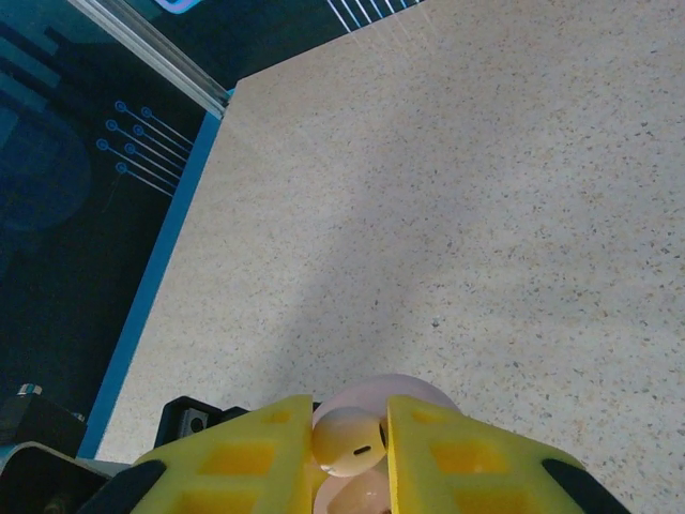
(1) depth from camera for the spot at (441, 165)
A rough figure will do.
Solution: 41 centimetres.
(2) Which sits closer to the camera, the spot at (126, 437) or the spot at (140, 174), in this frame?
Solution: The spot at (126, 437).
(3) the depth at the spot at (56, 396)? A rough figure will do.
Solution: 60 centimetres.
